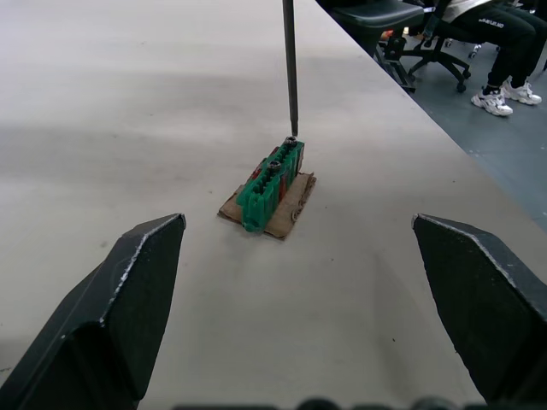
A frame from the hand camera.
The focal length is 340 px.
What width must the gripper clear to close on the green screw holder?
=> about 1.5 cm
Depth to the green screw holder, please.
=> about 12.0 cm
